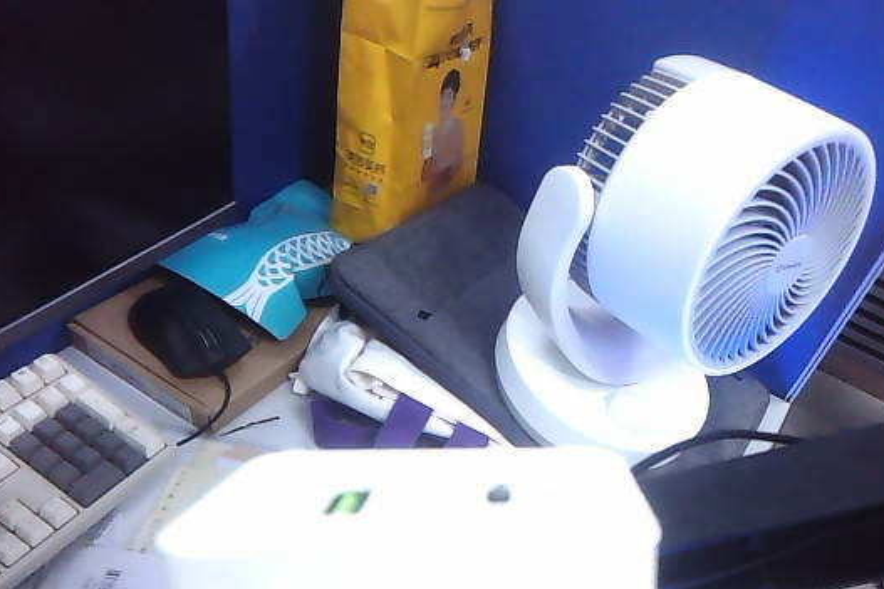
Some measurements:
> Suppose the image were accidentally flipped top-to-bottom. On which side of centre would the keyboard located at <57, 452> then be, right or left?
Left
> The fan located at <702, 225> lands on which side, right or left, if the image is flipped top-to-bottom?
Right
